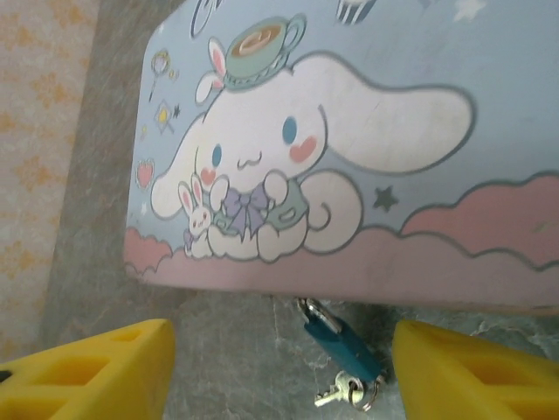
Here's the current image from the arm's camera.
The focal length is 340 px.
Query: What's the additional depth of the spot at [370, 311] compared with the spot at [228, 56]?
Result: 2.8 cm
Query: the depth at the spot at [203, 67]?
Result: 13.5 cm
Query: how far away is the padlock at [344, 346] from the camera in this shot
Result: 12.6 cm
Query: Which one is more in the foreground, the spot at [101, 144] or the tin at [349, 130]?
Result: the tin at [349, 130]
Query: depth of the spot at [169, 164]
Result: 14.4 cm
